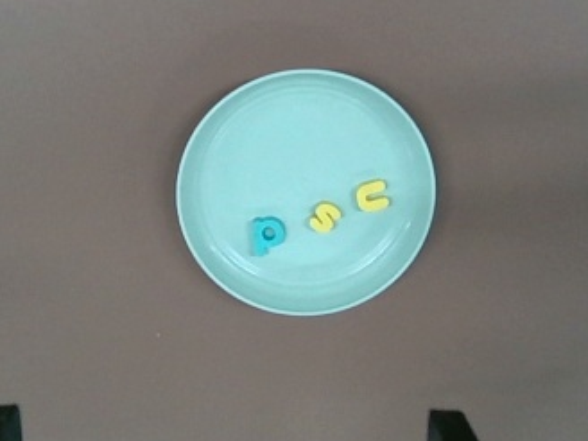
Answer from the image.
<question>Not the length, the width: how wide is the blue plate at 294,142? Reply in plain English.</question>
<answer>About 198 mm, judging by the image.</answer>
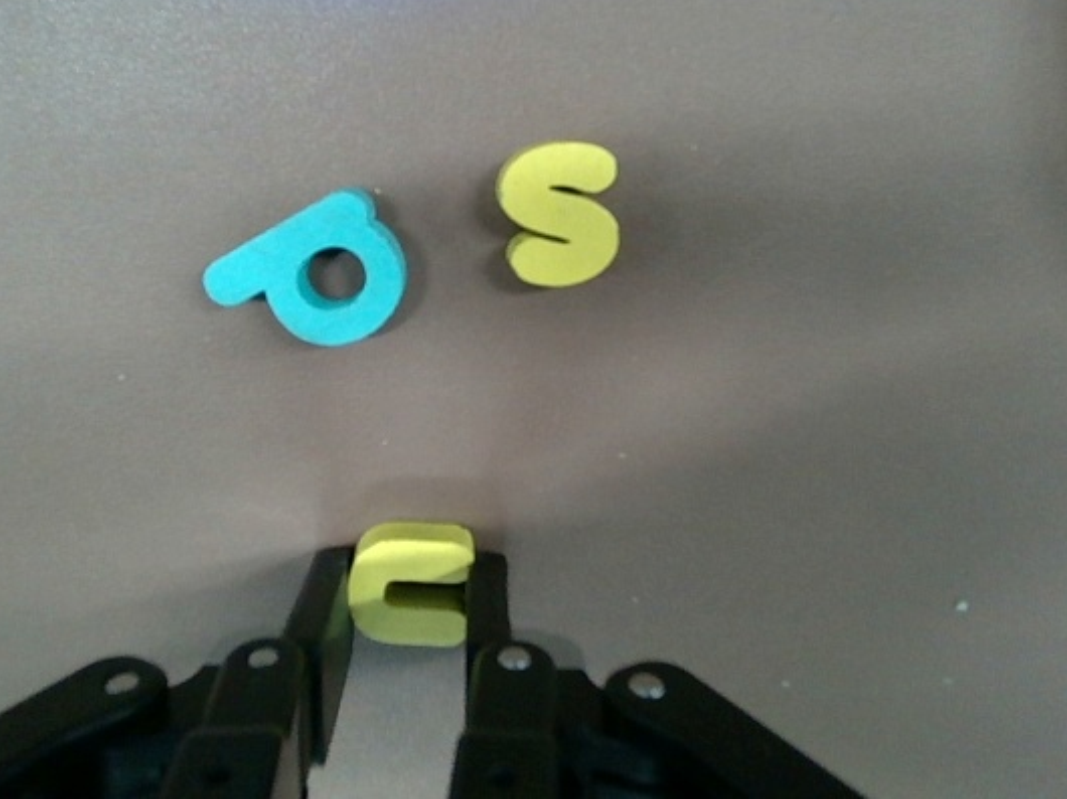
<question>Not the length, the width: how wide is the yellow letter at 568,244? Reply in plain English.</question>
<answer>About 17 mm, judging by the image.</answer>
